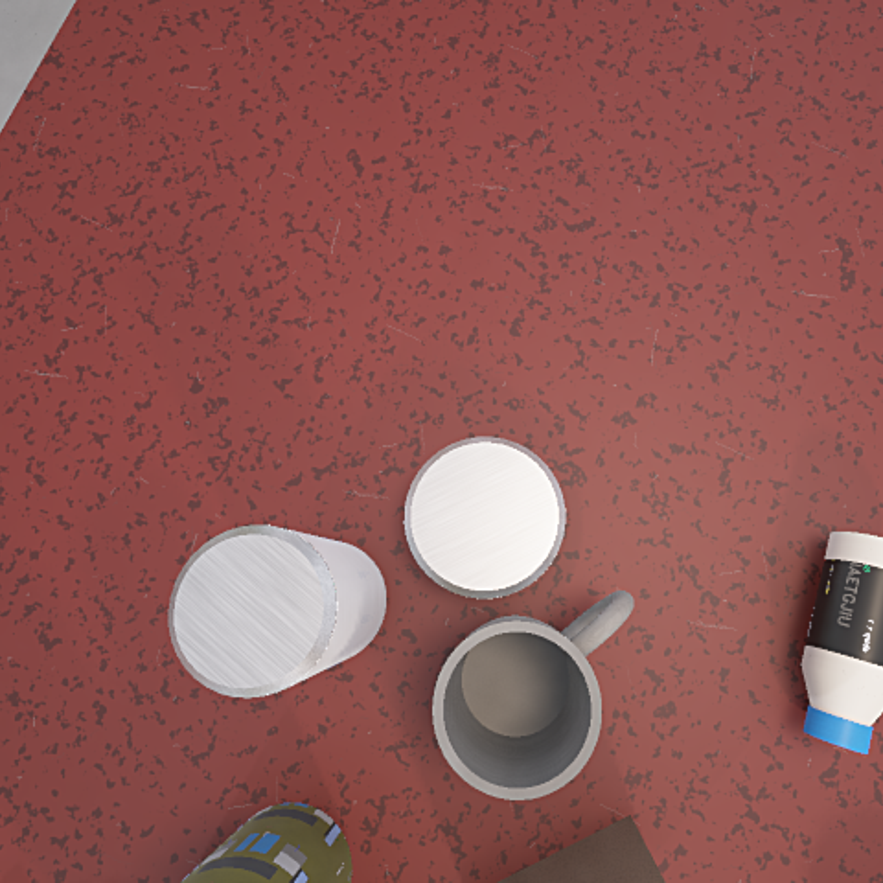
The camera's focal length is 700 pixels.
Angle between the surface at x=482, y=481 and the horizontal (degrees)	0 degrees
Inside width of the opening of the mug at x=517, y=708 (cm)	6.2 centimetres
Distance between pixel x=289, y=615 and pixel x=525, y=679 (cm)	15.5 centimetres
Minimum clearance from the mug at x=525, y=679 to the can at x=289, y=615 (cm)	4.3 centimetres
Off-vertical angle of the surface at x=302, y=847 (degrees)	0 degrees
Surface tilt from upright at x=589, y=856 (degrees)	0 degrees
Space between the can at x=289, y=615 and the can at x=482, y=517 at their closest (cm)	2.3 centimetres
